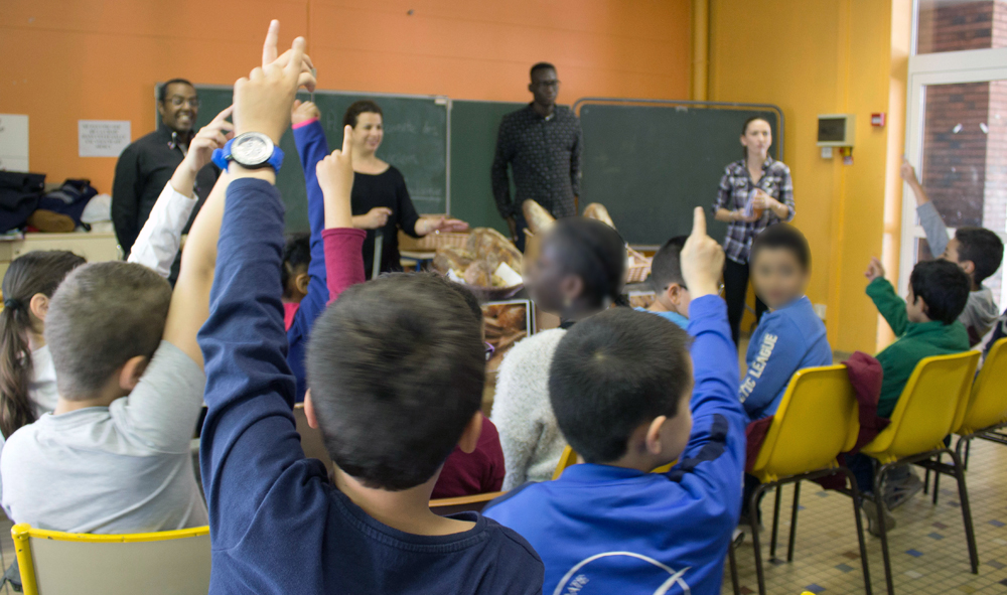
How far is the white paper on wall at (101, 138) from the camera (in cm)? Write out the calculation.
Opposite edges: (78, 138), (130, 138)
Real span ≈ 33.1 cm
Apparent span = 130 - 78 = 52 px
Focal length ≈ 750 px
Distance from the camera = focal length × real span / apparent span = 750 × 33.1 / 52 = 477.4 cm
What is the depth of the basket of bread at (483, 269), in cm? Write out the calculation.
Opposite edges: (432, 264), (522, 264)
Real span ≈ 29.0 cm
Apparent span = 522 - 432 = 90 px
Distance from the camera = focal length × real span / apparent span = 750 × 29.0 / 90 = 241.7 cm
